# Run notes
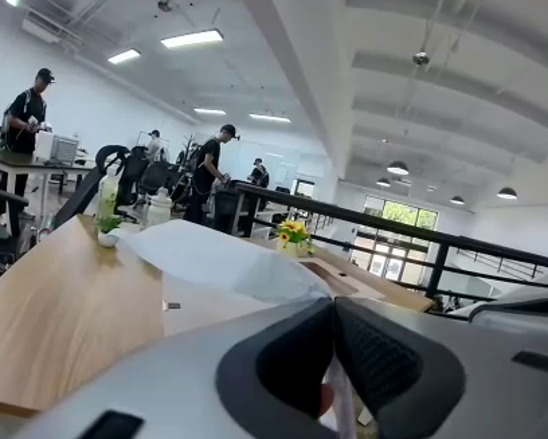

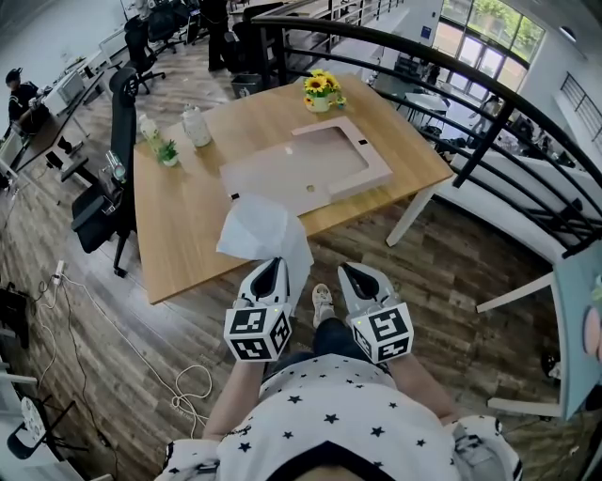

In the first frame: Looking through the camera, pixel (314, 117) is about 2.53 m away.
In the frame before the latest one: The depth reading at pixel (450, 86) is 2.12 m.
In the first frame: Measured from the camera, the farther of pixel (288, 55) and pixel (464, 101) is pixel (464, 101).
